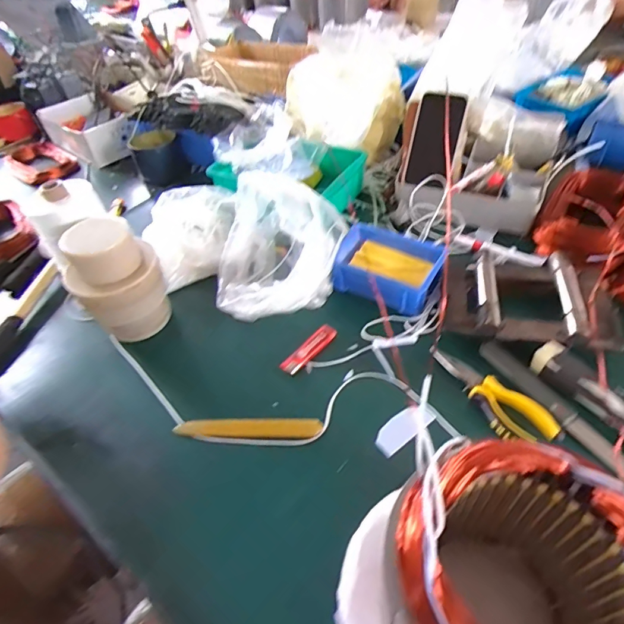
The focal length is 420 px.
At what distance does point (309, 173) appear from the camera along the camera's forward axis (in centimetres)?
76.2

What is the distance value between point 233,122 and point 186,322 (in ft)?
1.35

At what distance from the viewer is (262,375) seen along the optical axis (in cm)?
54.1

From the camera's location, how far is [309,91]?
81.0 cm

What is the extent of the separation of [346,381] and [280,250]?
0.27 metres

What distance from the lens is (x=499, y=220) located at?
0.67m

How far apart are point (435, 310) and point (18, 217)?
0.79m

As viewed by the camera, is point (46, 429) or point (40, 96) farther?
point (40, 96)

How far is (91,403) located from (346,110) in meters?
0.63

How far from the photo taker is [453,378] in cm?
49.0

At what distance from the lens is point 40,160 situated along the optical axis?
40.24 inches

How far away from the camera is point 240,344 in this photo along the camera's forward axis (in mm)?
577

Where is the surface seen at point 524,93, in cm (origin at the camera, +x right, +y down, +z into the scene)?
(46.1, -47.5, 90.9)

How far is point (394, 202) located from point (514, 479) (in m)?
0.54

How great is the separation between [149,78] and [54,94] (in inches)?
9.44

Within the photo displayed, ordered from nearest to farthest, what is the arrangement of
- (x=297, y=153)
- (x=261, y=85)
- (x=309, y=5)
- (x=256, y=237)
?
(x=256, y=237) → (x=297, y=153) → (x=261, y=85) → (x=309, y=5)

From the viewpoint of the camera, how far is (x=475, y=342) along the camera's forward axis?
0.52 meters

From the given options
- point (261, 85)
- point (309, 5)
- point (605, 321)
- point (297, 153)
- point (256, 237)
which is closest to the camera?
point (605, 321)

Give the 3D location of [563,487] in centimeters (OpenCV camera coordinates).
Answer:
(15.4, 10.8, 25.7)

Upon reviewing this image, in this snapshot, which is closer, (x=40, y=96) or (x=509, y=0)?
(x=509, y=0)

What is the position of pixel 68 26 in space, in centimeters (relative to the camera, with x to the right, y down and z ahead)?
(-69.1, -81.1, 119.0)

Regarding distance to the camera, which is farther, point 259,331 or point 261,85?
point 261,85

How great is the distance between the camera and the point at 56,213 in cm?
54.9
